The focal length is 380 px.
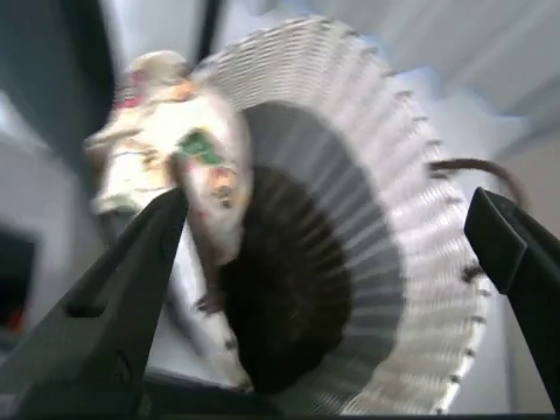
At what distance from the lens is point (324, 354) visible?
2.041 feet

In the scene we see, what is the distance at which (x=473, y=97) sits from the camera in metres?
1.198

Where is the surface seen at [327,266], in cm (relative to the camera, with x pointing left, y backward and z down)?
(-9.4, -74.1, 11.1)

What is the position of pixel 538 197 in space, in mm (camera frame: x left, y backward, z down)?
(-698, -970, -33)

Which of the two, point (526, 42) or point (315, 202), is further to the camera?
point (526, 42)

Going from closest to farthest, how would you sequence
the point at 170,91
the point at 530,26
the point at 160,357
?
the point at 170,91 < the point at 160,357 < the point at 530,26

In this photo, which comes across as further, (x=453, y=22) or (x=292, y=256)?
(x=453, y=22)

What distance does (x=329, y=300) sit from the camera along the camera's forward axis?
71.8 centimetres

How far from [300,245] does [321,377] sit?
0.288 meters

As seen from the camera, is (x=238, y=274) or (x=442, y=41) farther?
(x=442, y=41)

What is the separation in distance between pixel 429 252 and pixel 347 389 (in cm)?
21.1

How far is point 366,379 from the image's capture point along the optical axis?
477 millimetres

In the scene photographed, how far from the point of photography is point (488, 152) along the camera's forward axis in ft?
3.848

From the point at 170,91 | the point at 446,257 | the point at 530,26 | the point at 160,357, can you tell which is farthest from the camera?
the point at 530,26

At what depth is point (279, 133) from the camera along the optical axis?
0.643m

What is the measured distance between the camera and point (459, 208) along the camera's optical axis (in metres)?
0.429

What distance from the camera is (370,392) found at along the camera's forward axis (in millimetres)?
447

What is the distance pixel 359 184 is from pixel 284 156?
165 millimetres

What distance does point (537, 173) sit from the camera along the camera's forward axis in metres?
1.001

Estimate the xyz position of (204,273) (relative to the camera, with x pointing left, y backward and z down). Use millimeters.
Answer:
(59, -302, 50)

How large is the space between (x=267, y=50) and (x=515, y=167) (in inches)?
37.63

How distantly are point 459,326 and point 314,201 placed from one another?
0.379 metres

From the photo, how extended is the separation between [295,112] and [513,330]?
0.817 meters
